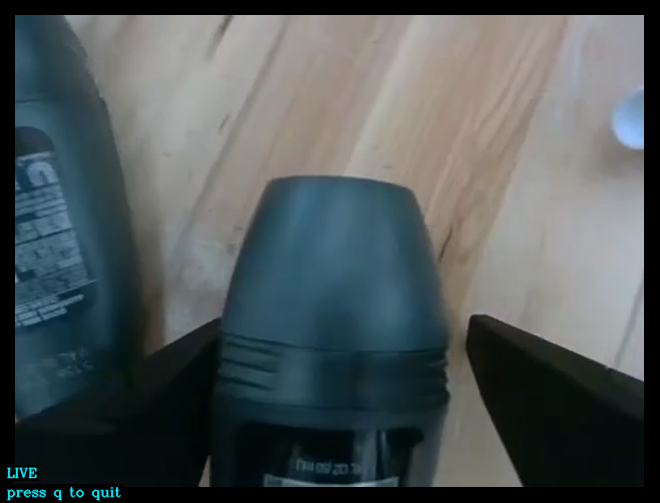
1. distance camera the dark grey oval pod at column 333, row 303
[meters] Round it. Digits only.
0.08
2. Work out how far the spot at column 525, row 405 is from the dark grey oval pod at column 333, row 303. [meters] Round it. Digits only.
0.04
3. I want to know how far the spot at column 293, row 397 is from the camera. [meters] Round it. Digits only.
0.07
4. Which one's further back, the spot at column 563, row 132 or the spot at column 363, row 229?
spot at column 563, row 132
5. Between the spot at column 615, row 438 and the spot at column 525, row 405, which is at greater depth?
spot at column 525, row 405
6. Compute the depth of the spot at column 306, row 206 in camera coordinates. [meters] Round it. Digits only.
0.08
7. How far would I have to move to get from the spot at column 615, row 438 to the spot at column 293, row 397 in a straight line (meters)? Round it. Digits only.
0.05
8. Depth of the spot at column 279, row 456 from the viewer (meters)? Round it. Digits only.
0.07
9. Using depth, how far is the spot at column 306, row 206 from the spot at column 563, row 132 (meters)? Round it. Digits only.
0.09
